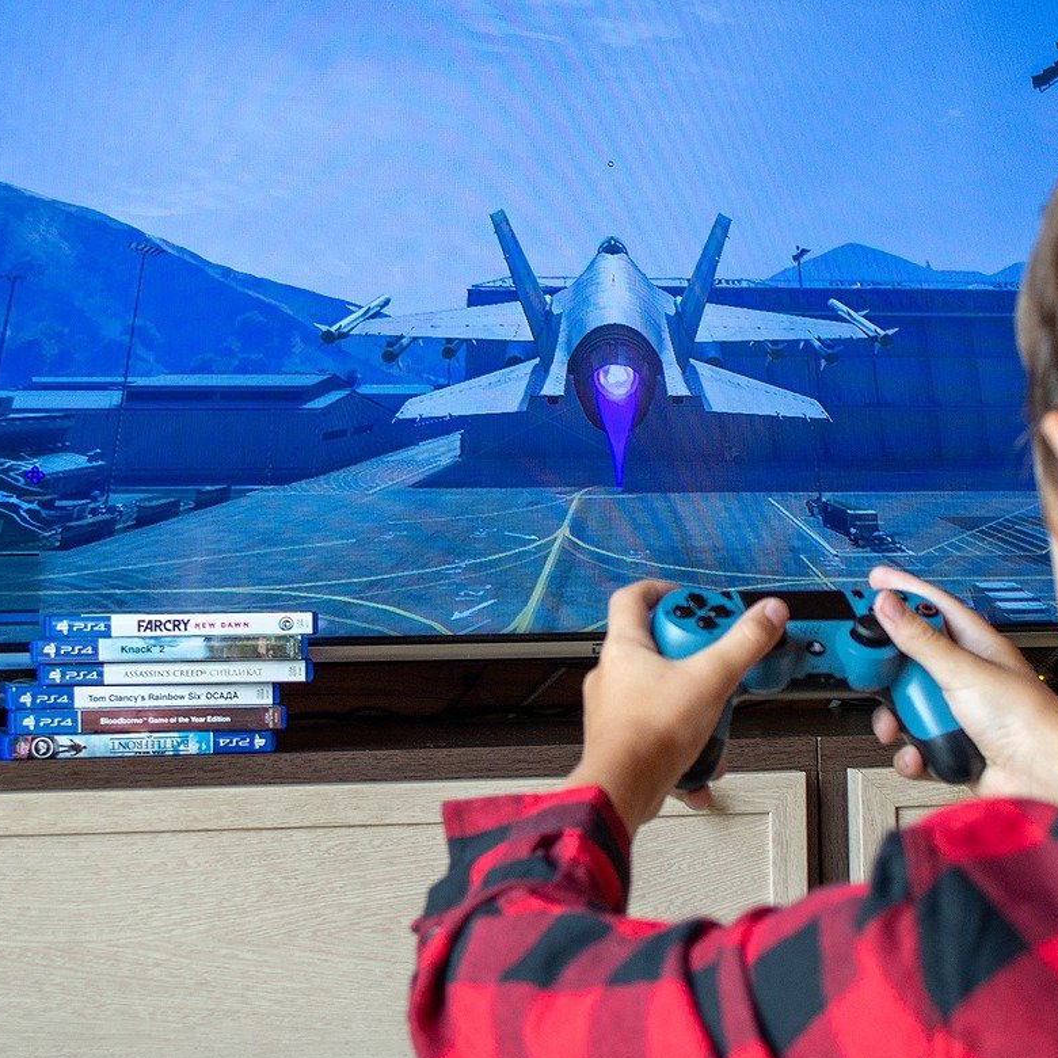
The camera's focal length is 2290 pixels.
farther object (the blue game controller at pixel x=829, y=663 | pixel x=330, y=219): pixel x=330, y=219
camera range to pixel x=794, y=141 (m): 1.59
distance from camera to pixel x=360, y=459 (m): 1.55
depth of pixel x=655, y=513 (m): 1.57
